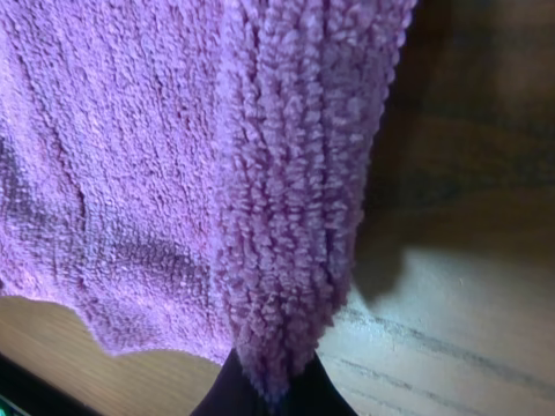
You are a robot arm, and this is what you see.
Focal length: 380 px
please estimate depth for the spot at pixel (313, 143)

Seen from the camera, the spot at pixel (313, 143) lies at a depth of 7.9 centimetres.

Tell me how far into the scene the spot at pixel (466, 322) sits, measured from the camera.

The range from the camera to the spot at pixel (466, 322) is 10.0 centimetres.

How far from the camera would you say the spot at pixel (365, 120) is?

The depth of the spot at pixel (365, 120) is 7.9 centimetres.

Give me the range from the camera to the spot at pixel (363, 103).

The distance from the camera to the spot at pixel (363, 103) comes out to 7.7 centimetres.

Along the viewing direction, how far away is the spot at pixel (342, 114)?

In this image, the depth of the spot at pixel (342, 114) is roughly 7.8 centimetres.

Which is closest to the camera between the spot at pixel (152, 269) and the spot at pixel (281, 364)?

Comparing the spot at pixel (152, 269) with the spot at pixel (281, 364), the nearer to the camera is the spot at pixel (281, 364).

